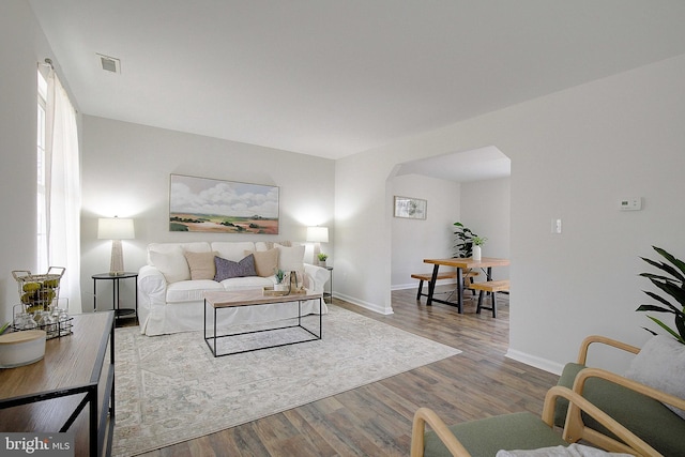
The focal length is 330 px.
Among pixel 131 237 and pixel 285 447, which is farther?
pixel 131 237

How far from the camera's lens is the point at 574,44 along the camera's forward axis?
2176mm

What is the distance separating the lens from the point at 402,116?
3.61 metres

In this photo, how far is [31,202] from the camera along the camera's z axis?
6.62 ft

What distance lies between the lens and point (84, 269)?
12.9 ft

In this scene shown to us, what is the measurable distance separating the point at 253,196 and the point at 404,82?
3.03m

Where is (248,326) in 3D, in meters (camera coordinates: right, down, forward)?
(-1.12, 1.18, 3.90)

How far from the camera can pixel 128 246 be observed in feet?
13.7

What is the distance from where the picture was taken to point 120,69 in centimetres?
271

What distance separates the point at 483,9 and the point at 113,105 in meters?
3.71

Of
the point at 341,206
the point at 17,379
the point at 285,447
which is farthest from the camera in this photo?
the point at 341,206

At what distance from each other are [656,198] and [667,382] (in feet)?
5.15

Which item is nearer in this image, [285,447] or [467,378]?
[285,447]

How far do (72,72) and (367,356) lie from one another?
3.63 m

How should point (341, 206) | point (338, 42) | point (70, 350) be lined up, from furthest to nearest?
1. point (341, 206)
2. point (338, 42)
3. point (70, 350)

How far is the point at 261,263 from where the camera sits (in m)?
4.55

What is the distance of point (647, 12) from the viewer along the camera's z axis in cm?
185

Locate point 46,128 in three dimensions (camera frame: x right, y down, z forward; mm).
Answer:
(-2036, -685, 2244)

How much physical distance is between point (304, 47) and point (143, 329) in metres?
3.24

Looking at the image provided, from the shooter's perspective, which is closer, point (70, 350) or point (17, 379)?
point (17, 379)

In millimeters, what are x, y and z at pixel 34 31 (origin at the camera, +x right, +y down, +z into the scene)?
(-1934, -1238, 2051)

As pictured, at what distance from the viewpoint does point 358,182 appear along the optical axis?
17.6 ft

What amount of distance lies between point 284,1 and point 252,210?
3.51 m
